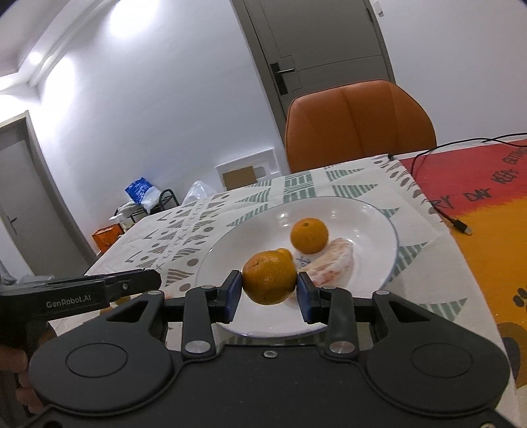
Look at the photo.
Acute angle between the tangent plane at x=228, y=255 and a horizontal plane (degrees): 43 deg
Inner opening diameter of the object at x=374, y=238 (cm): 18.9 centimetres
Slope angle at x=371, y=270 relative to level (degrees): 40 deg
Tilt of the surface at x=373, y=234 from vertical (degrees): 51 deg
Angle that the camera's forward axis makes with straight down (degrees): 64 deg
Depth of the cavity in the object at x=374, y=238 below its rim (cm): 3.3 centimetres
